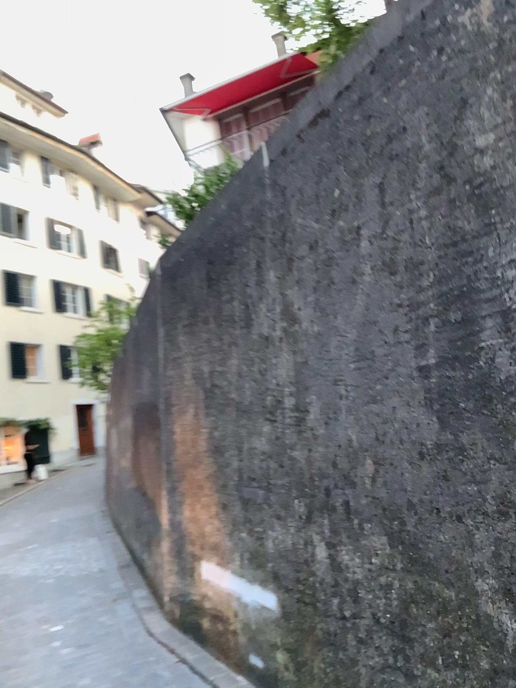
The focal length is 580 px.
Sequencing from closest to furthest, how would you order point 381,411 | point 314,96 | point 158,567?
point 381,411
point 314,96
point 158,567

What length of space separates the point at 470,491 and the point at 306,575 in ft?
3.42

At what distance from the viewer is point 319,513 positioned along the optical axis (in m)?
2.55

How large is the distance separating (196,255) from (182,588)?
223 centimetres

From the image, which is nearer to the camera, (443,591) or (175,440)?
(443,591)

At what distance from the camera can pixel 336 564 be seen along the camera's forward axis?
95.3 inches

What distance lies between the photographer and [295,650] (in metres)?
2.63

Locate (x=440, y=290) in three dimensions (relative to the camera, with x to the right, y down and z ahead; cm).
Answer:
(65, -16, 203)

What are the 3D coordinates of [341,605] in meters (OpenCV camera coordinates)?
(0.35, 1.10, 2.37)

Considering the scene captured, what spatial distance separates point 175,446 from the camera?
4.06 meters

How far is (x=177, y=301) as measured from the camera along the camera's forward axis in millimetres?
4242

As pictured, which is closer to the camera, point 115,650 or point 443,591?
point 443,591

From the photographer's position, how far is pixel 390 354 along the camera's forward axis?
2234 millimetres

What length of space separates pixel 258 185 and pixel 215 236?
0.56 metres

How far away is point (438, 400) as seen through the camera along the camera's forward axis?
2.02 m

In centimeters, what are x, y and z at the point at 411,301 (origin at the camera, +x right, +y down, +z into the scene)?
(57, -13, 215)

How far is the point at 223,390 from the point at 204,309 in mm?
595

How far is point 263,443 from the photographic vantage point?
3.01 metres

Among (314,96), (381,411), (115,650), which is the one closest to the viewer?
(381,411)

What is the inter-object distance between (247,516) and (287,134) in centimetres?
202

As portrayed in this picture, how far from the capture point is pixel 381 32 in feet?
7.88

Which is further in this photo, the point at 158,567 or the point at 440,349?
the point at 158,567

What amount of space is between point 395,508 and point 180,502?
2.14m
